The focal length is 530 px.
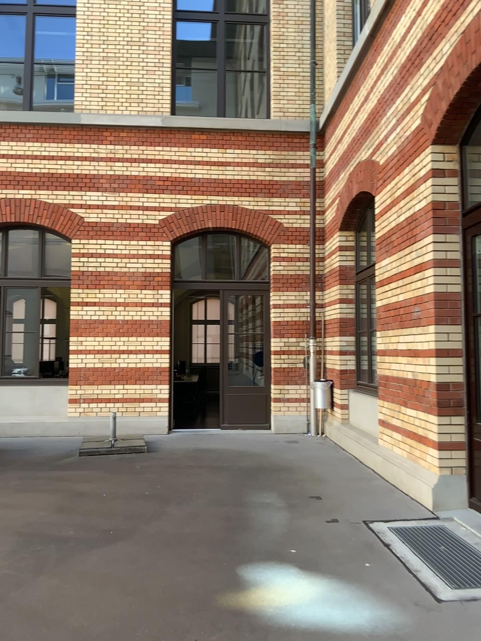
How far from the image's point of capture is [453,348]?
4508mm

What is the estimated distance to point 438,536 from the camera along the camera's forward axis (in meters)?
3.86

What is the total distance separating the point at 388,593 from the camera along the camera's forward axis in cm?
297

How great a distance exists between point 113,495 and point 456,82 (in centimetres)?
457

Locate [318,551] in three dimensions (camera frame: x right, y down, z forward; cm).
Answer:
(52, 157, 360)

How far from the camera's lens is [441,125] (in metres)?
4.61

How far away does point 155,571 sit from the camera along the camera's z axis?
131 inches

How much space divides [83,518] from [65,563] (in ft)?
2.82

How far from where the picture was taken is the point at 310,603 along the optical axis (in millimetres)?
2869

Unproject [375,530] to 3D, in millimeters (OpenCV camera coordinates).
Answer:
(994, 1571, 3955)

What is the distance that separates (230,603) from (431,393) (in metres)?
2.73

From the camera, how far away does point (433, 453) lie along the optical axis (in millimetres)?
4750

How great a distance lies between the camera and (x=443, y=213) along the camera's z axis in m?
4.66

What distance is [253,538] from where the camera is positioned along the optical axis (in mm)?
3855

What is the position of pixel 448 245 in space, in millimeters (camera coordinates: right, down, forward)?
(1778, -630, 4594)
